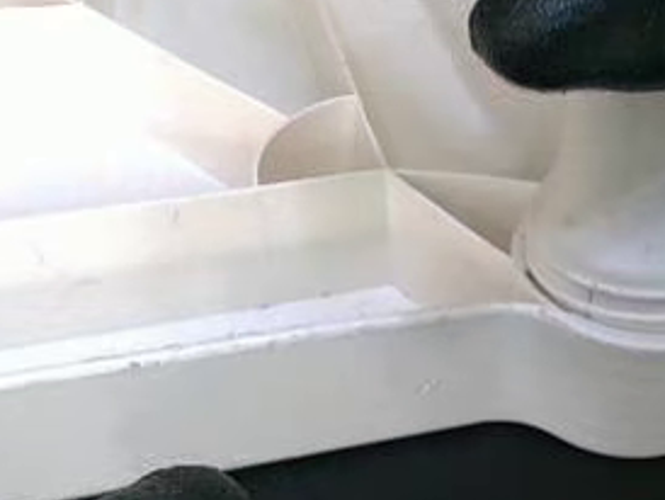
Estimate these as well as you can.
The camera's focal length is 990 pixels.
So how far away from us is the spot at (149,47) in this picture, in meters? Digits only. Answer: 0.268
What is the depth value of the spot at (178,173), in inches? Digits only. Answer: 9.7
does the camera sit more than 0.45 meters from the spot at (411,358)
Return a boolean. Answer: false
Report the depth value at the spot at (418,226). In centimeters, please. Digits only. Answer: 20.7
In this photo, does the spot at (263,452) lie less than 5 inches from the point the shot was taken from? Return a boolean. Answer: false
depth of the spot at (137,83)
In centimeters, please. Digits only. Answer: 26.4
